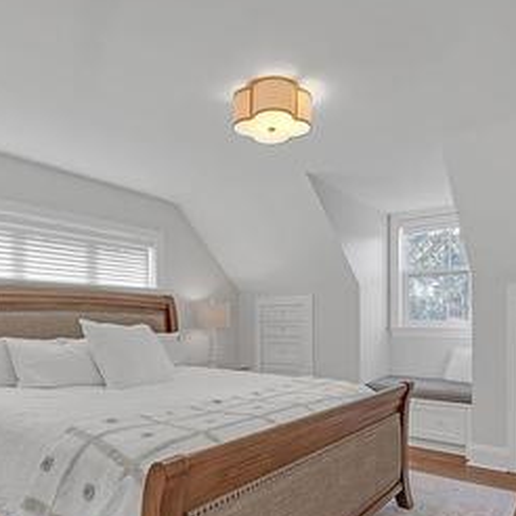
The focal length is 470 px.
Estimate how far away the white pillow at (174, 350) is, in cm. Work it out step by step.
Opposite edges: (170, 333), (175, 365)
Real size ≈ 28.2 cm
Size in the image = sqrt((175 - 170)^2 + (365 - 333)^2) = 32 px
Depth = focal length * real size / size in the image = 470 * 28.2 / 32 = 414.2 cm
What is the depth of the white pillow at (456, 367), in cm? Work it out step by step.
Opposite edges: (458, 346), (458, 382)
Real size ≈ 34.8 cm
Size in the image = 382 - 346 = 36 px
Depth = focal length * real size / size in the image = 470 * 34.8 / 36 = 454.3 cm
